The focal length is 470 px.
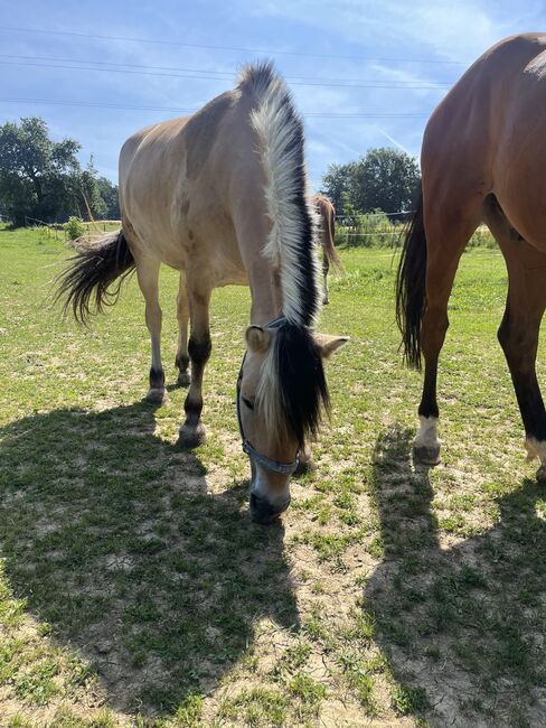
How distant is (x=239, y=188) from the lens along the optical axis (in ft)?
8.98

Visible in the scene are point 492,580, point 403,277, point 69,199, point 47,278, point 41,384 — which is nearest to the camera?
point 492,580

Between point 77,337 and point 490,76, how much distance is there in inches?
221

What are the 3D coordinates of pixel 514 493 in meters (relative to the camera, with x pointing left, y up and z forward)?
(-1.42, -0.76, 2.79)

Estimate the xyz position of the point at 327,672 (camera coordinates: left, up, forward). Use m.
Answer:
(-0.19, -1.09, 1.67)

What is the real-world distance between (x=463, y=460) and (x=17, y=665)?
8.87 feet

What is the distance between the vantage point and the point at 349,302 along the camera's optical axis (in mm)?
9273

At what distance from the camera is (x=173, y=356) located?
570 centimetres

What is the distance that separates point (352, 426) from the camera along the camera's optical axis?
3777mm

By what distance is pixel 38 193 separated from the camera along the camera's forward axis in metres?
48.4

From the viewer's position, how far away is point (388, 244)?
22.8 metres

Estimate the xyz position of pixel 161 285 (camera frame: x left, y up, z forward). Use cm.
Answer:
(270, 192, 1148)

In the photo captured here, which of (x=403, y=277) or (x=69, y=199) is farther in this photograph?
(x=69, y=199)

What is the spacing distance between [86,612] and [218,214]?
2.30 metres

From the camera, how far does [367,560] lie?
2268 millimetres

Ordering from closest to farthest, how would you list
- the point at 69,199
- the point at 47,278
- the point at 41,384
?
the point at 41,384 < the point at 47,278 < the point at 69,199

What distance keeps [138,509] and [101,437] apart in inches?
43.3

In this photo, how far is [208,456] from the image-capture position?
332cm

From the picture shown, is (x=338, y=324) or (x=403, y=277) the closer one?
(x=403, y=277)

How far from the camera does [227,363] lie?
536 centimetres

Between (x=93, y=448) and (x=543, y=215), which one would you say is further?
(x=93, y=448)

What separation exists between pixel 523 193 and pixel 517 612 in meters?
1.93

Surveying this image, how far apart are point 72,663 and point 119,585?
408mm
